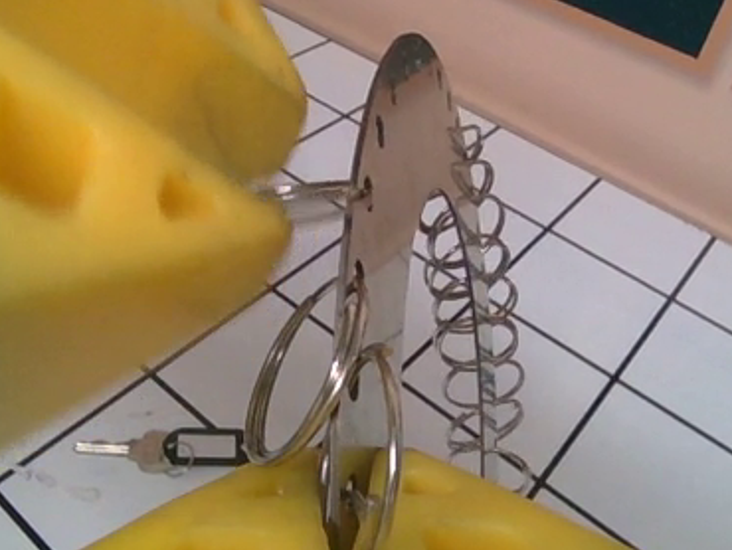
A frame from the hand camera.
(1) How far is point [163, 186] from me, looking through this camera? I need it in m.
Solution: about 0.068 metres
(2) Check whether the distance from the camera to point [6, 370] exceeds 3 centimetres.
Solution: yes
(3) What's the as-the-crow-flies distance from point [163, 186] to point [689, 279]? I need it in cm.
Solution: about 57.4 centimetres
